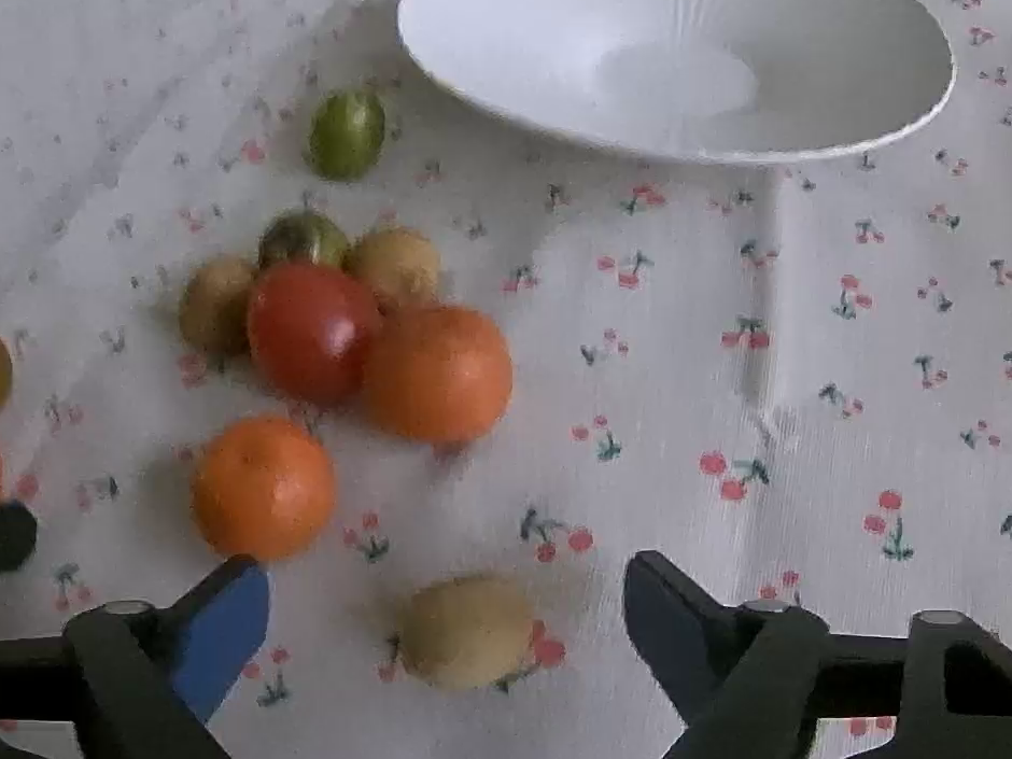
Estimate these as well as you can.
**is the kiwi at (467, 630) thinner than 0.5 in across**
No

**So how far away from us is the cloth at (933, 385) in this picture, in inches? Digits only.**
7.8

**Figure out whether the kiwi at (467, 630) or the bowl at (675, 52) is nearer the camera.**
kiwi

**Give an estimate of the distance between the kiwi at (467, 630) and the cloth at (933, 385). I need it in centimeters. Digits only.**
14.8

